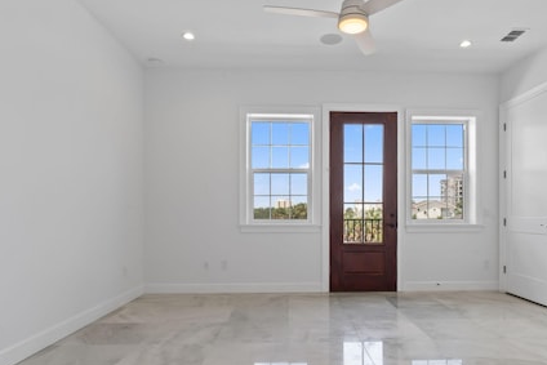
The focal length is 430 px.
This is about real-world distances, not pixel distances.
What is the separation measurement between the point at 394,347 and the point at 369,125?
10.7ft

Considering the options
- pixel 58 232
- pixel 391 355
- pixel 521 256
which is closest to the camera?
pixel 391 355

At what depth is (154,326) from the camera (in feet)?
13.0

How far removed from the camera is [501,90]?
5580 millimetres

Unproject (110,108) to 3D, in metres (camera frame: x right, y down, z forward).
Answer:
(-1.70, -0.77, 4.75)

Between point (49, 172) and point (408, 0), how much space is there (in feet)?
10.9

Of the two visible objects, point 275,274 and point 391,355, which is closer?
point 391,355

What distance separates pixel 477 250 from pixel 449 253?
39 cm

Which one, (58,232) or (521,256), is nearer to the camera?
(58,232)

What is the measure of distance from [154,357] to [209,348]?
401 millimetres

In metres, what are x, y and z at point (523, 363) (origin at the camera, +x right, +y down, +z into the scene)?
(1.70, 1.23, 2.73)

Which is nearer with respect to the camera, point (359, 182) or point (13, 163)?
point (13, 163)

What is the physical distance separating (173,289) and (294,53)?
130 inches

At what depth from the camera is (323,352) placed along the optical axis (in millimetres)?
3075

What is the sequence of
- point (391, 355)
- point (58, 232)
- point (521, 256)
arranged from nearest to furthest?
point (391, 355)
point (58, 232)
point (521, 256)

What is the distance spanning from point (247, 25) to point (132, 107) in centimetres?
186

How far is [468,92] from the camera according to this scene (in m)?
5.62

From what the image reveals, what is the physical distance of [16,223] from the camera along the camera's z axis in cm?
311

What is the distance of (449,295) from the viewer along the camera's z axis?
5.13 meters

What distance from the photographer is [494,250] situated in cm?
547

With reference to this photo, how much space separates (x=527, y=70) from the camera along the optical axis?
4947 millimetres

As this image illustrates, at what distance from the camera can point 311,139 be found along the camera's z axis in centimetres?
572

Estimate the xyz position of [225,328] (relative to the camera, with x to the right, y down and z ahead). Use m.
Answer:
(-0.42, 1.31, 3.85)
